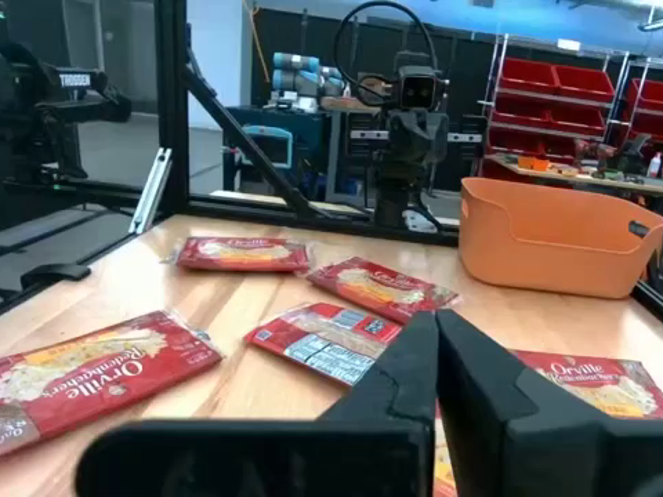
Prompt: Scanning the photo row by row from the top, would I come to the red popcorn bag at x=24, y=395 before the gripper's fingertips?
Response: no

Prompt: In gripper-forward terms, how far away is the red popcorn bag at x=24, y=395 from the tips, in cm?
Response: 14.5

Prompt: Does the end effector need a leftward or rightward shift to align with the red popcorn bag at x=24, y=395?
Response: left

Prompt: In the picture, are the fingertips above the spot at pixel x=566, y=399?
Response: yes

